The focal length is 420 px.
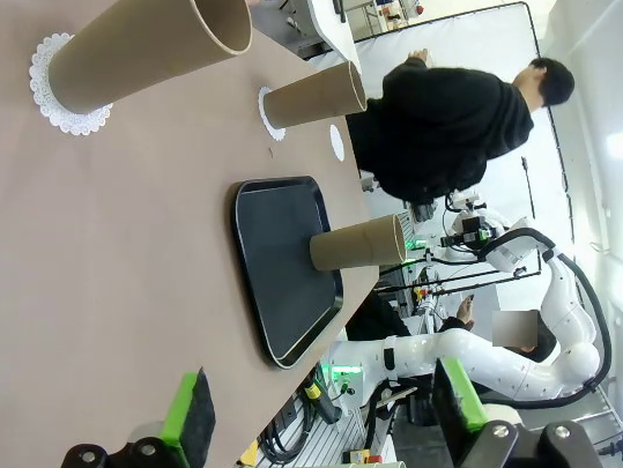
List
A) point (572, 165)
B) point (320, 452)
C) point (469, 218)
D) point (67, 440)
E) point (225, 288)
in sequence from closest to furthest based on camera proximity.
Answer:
point (67, 440) < point (225, 288) < point (320, 452) < point (469, 218) < point (572, 165)

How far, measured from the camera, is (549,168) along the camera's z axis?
10.661 ft

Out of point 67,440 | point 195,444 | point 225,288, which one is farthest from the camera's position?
point 225,288

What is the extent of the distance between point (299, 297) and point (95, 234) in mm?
399

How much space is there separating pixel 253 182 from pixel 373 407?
905 millimetres

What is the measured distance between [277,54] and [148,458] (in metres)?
0.80

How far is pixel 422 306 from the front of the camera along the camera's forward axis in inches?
109.58

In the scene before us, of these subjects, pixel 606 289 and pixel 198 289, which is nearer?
pixel 198 289

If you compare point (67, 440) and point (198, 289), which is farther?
point (198, 289)

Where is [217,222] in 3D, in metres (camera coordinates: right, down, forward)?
(-0.112, -0.014, 0.491)

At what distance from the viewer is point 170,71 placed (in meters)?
0.27

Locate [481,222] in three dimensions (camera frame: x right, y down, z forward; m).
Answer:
(0.440, -0.029, 1.025)

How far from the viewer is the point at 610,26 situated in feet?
7.73

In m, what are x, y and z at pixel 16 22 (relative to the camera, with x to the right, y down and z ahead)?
(-0.239, -0.167, 0.244)

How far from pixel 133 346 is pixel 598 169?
4165 millimetres

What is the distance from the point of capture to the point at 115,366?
305 mm

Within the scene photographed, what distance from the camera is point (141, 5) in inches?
8.84

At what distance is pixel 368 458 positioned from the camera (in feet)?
3.43

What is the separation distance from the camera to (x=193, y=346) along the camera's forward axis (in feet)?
1.33

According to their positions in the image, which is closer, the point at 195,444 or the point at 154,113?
the point at 195,444

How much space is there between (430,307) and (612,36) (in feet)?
8.45

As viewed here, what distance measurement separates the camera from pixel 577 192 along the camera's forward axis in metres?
3.41

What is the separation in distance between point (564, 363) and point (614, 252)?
3.28 m
